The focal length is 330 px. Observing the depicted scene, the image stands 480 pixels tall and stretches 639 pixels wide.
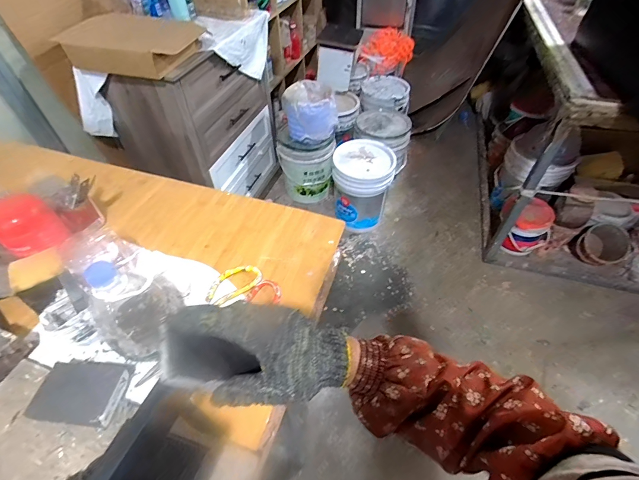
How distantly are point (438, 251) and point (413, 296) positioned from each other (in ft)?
1.062

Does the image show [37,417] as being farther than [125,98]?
No

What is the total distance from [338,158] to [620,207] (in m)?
1.432

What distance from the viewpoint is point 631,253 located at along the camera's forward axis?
1.621m

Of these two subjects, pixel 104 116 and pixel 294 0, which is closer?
pixel 104 116

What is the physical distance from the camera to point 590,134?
1829 mm

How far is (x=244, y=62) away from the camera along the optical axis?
151.5 cm

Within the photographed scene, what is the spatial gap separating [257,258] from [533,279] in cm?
157.6

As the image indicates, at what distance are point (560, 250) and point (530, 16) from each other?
62.93 inches

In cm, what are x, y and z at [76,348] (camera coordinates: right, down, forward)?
(-37.1, 16.6, 50.9)

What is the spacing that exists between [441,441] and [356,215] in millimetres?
1473

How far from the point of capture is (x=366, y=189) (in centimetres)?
162.8

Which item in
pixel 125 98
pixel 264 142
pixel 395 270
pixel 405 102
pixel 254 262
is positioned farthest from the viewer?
pixel 405 102

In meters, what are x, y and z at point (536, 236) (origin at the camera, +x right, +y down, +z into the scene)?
(1.090, -0.019, 1.678)

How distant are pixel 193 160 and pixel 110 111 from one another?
0.350 m

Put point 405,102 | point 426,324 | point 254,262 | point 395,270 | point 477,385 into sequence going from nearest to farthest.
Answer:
point 477,385 → point 254,262 → point 426,324 → point 395,270 → point 405,102

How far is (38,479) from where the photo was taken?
0.391 m

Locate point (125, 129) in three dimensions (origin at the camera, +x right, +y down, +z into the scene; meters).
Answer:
(-0.796, -0.451, 1.364)

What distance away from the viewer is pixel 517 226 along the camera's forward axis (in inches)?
63.78

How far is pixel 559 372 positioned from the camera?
4.517 ft

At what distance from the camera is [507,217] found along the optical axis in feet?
5.210

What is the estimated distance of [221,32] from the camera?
4.565ft
